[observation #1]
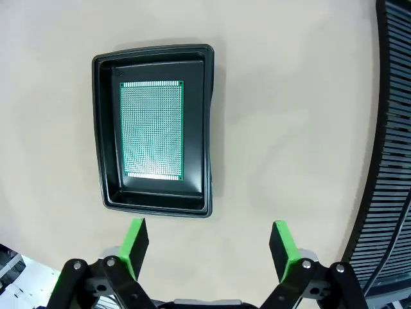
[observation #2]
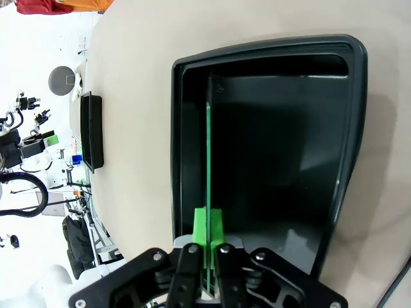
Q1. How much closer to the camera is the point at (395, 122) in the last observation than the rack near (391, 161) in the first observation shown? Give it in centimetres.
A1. 13.7 cm

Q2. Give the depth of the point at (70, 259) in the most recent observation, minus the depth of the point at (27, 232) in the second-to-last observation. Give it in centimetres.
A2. 129.9 cm

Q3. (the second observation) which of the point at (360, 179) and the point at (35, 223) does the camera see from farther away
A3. the point at (35, 223)

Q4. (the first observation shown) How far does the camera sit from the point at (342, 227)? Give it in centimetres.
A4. 27.3 cm

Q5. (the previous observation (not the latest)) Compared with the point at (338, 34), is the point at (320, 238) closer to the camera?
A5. nope

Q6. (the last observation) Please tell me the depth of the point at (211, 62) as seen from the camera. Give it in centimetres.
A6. 14.2 cm

